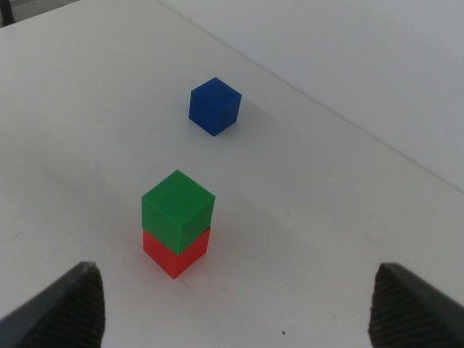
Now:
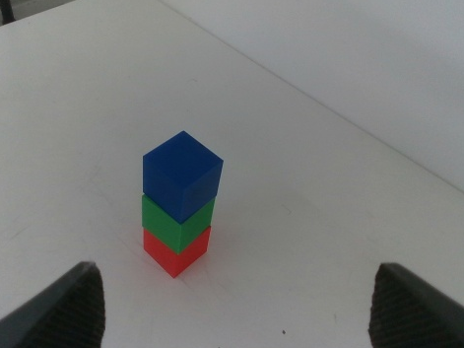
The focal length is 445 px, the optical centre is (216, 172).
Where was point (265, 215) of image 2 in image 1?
[265, 216]
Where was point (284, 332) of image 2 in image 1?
[284, 333]
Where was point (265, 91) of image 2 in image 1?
[265, 91]
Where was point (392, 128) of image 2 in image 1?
[392, 129]
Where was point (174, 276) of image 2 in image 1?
[174, 277]
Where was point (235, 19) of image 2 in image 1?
[235, 20]
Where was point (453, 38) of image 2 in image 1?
[452, 39]
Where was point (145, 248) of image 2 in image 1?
[144, 249]
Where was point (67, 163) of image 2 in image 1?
[67, 164]
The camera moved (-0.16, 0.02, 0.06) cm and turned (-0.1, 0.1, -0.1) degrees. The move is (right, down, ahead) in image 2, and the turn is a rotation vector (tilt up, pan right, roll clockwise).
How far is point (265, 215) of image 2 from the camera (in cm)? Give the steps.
Match in image 1: (265, 216)
Lens distortion: small
Corrected for the turn = (265, 216) rotated by (0.1, -0.1, 0.1) degrees = (264, 215)
Shift in x = 264 - 265 = -1 px, too small to triangulate
Depth ≈ 54.4 cm
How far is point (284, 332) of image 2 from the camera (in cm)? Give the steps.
Match in image 1: (284, 333)
Lens distortion: small
Corrected for the turn = (284, 333) rotated by (0.1, -0.1, 0.1) degrees = (283, 332)
Shift in x = 283 - 284 = -1 px, too small to triangulate
Depth ≈ 45.6 cm
